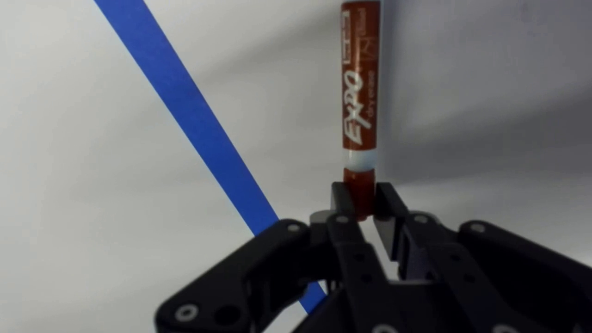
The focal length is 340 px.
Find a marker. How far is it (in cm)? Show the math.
Position in the image: (360, 117)
Opposite edges: (342, 110), (377, 110)
Size in the image = 377 − 342 = 35 px
True size ≈ 1.6 cm
Depth = focal length × true size ÷ size in the image = 340 × 1.6 ÷ 35 = 15.5 cm
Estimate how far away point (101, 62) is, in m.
0.183
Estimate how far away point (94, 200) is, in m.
0.238
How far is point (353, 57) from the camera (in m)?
0.145
